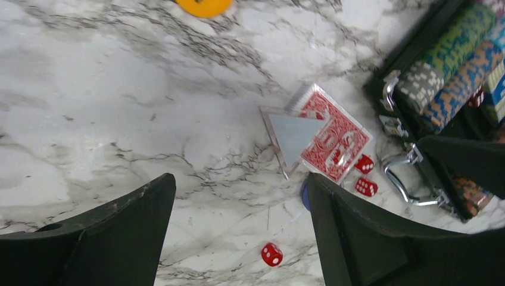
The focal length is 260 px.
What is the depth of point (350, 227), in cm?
8.7
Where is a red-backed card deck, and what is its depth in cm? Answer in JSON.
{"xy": [332, 154], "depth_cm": 24.7}
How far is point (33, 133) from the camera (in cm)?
17.4
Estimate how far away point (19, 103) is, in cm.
16.6
